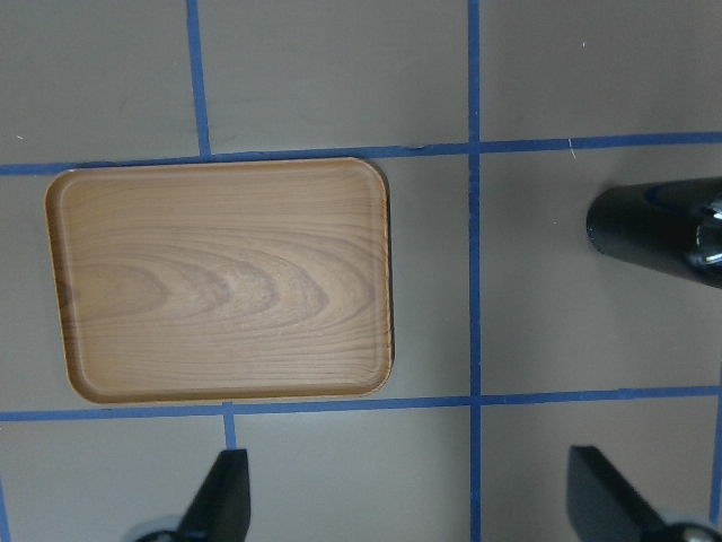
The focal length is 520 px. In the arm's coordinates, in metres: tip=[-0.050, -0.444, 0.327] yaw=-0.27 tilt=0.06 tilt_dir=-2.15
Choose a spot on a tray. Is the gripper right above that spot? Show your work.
Tray: pixel (217, 281)
Going straight down, the gripper lands at: (383, 278)
Error right in the image ≈ -0.156 m
Error up in the image ≈ -0.002 m
Image right, in the arm's axes = (cos(yaw), sin(yaw)) = (cos(-0.27), sin(-0.27)) = (0.964, -0.267)
Image up, in the arm's axes = (-sin(yaw), cos(yaw)) = (0.267, 0.964)
Move = error right · image right + error up · image up = -0.156 · (0.964, -0.267) + (-0.002) · (0.267, 0.964) = (-0.151, 0.040) m
Target = tip + move = (-0.050, -0.444) + (-0.151, 0.040) = (-0.201, -0.404) m
Length of the move = √((-0.151)² + 0.040²) = 0.156 m
Lined up (within 0.02 m)? 0.156 ≥ 0.02, so no
